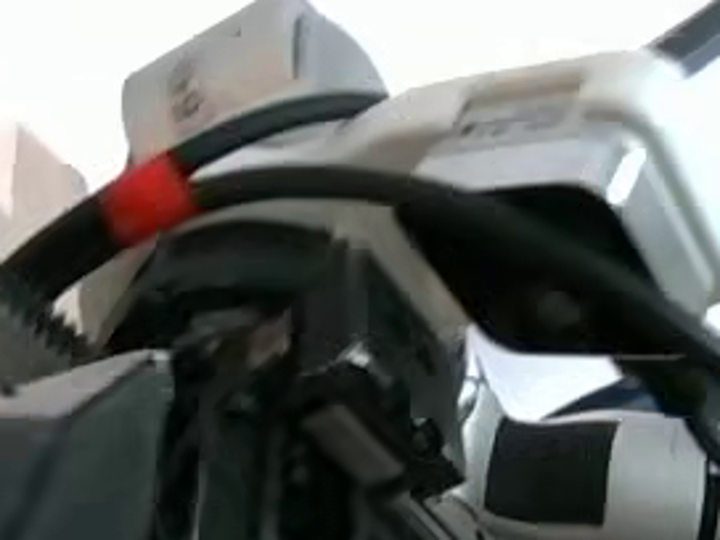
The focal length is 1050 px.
Looking through the camera, the surface at [700, 475] is about 36 centimeters away.
For the surface at [207, 72] versus the surface at [382, 109], closer to the camera is the surface at [382, 109].
The surface at [276, 337] has a depth from the camera of 15 centimeters.
Along the camera's viewing axis, the surface at [279, 144] is 18 centimeters out.
Measured from the camera, the surface at [467, 528] is 18 centimeters away.
From the lens, the surface at [573, 231] is about 15 centimeters away.
